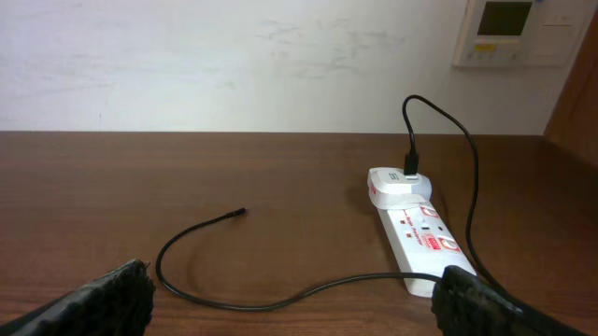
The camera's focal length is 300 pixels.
Would you say the wall control panel near [514, 34] lies more than 0.24 meters from where the camera is? -> Yep
Taking 1.2 meters as the threshold, is the spot at [485, 146] beyond it from the camera? -> Nope
How far from the wall control panel near [514, 34] is the socket near [417, 224], in m? A rough figure will do. Digits only. -> 0.45
Guess how far the socket near [417, 224] is from the lens. Measure in m. A rough figure will do. Digits only. -> 0.34
Compared with the spot at [137, 217], is the spot at [369, 147] closer to the camera? -> Nope
Find the distance between the spot at [485, 146] and the spot at [400, 48]. Measure in m. A rough figure will do. Digits only. -> 0.26
The spot at [480, 55] — depth, in m? A rough figure will do. Digits only. -> 0.56
